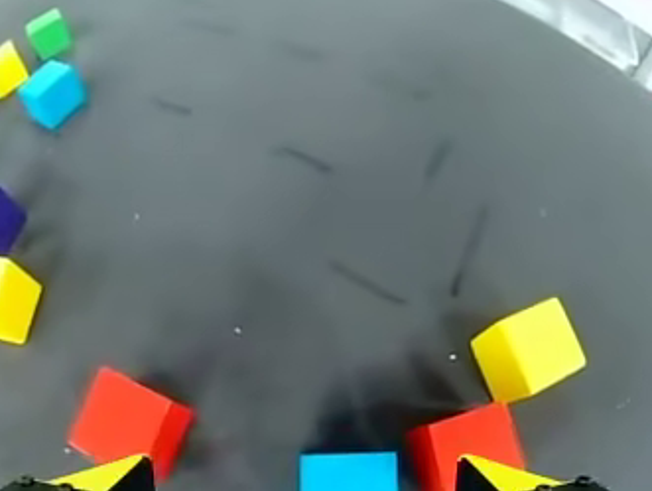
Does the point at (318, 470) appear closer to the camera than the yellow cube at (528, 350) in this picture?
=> Yes.
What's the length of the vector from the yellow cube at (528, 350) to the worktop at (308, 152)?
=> Approx. 138 mm.
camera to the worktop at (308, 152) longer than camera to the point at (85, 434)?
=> Yes.
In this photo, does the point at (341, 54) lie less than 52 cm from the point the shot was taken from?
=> Yes.
